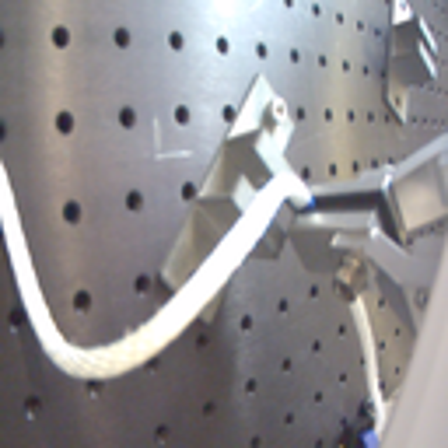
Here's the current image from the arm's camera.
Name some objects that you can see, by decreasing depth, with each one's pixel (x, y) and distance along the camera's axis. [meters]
1. gray metal bracket: [411, 43], 0.246 m
2. gray metal bracket: [250, 155], 0.143 m

